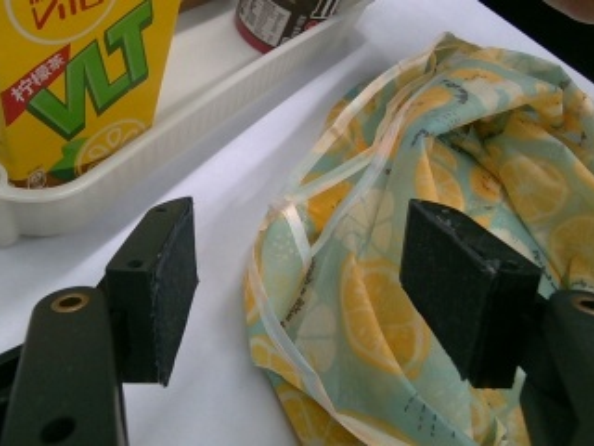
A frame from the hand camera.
From the camera, how far is the bag at x=383, y=227? In inches, please. Number only.
6
Of the carton at x=51, y=75 and the surface at x=463, y=223, which sits deeper in the scene?
carton at x=51, y=75
how far away is the surface at x=15, y=23 from the camera in this shot
In inches, please. Number only.
4
Looking at this photo, what's the depth of the surface at x=450, y=168? In inches, please. Number only.
12
Estimate depth: the surface at x=500, y=210. In inches, please. Number only.
12
what depth is the surface at x=351, y=324 at
In inches, please. Number only.
6
Is the surface at x=138, y=77 nearer the camera than the surface at x=387, y=153 is?
Yes
